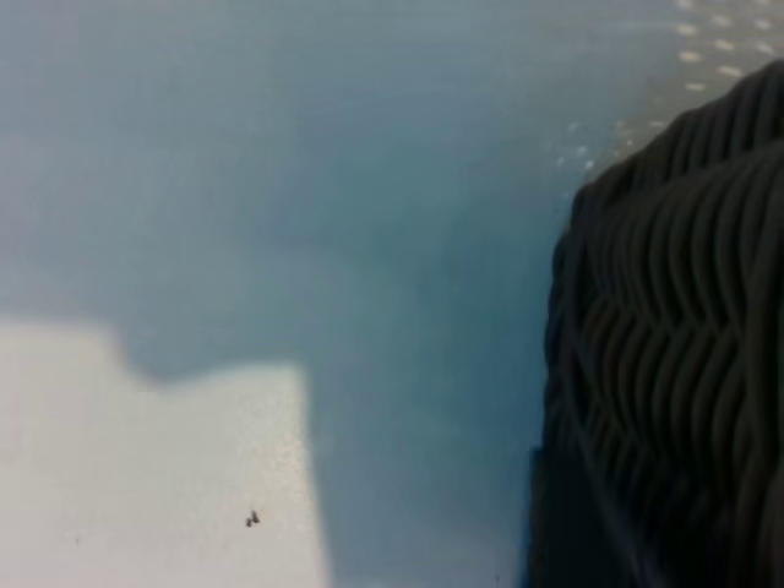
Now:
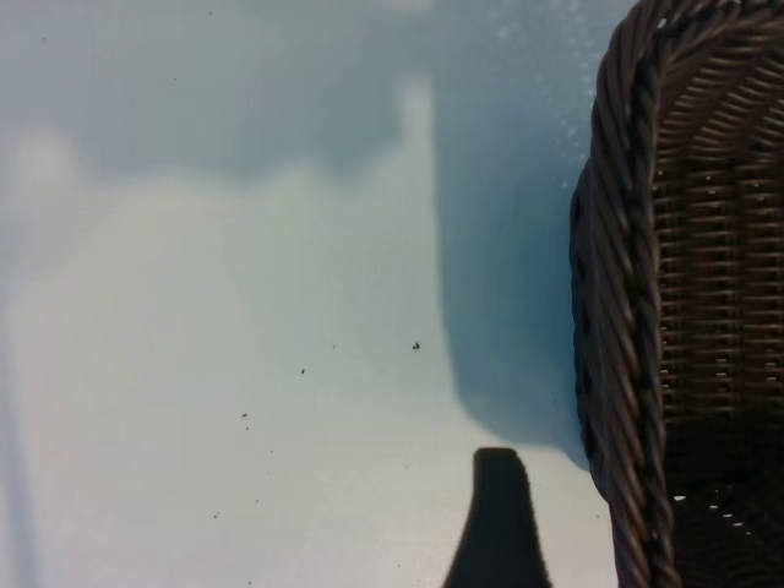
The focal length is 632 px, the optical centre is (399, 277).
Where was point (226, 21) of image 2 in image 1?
out of view
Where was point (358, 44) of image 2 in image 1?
out of view
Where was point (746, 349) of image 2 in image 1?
out of view
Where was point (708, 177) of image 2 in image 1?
out of view
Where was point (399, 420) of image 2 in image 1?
out of view
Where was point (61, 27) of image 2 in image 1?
out of view
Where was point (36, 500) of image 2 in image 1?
out of view
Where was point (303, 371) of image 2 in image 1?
out of view
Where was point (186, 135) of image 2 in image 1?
out of view
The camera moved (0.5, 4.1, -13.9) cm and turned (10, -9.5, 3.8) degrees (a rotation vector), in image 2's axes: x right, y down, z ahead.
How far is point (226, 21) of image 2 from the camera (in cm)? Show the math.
Match in image 1: out of view, so can't triangulate
Depth ≈ 23.0 cm
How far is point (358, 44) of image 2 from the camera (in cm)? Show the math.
Match in image 1: out of view, so can't triangulate
Depth ≈ 23.8 cm
